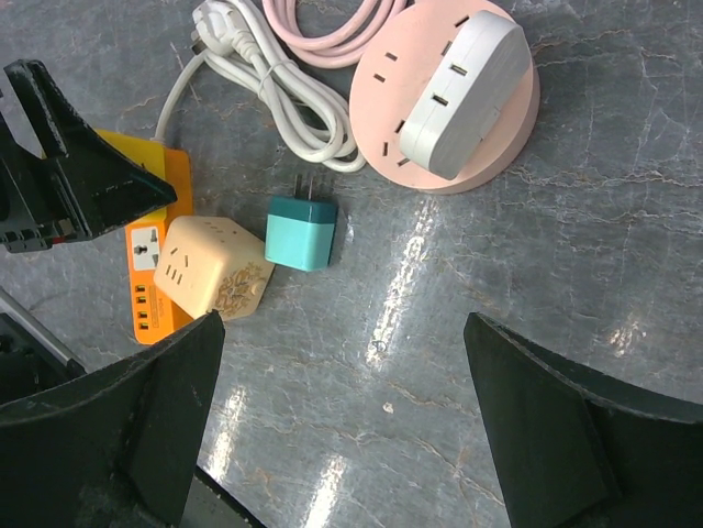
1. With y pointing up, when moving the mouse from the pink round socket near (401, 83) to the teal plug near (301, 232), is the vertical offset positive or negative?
Negative.
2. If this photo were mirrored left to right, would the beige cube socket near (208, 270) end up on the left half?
No.
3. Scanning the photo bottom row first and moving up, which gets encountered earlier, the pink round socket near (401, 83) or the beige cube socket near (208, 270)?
The beige cube socket.
